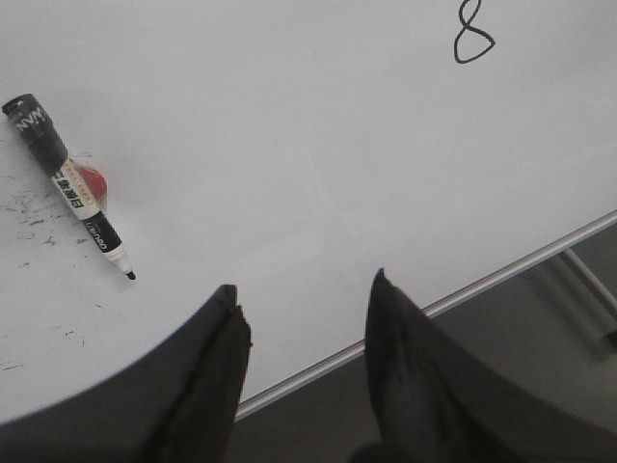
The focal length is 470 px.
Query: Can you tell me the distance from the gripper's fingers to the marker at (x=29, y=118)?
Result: 24.4 cm
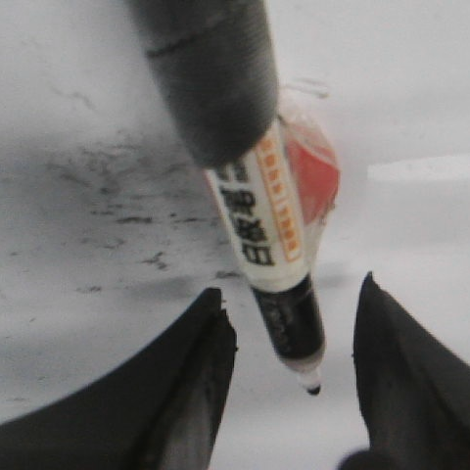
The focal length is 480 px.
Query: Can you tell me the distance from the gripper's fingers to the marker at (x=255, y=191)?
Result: 4.9 cm
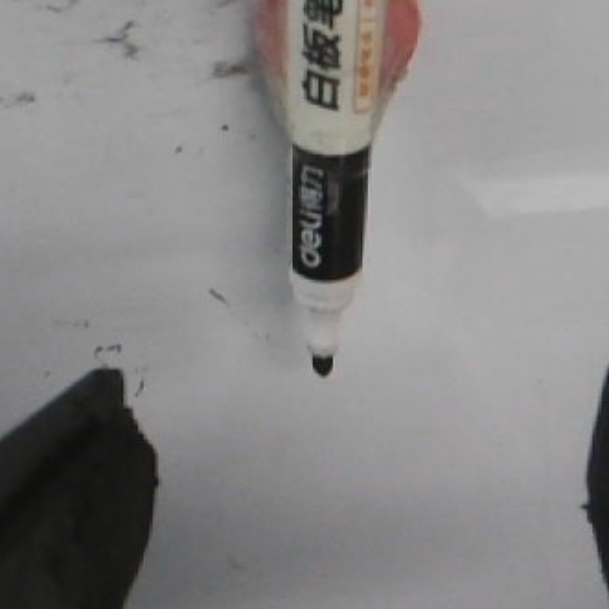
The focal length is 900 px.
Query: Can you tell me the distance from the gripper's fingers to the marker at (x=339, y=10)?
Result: 7.3 cm
